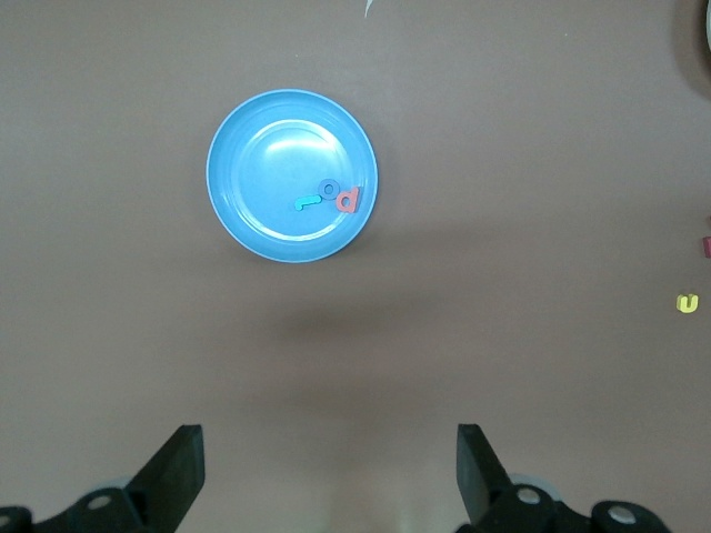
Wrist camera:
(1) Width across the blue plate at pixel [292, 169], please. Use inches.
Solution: 7.8 inches.
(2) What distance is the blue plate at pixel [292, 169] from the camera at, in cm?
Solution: 51.6 centimeters.
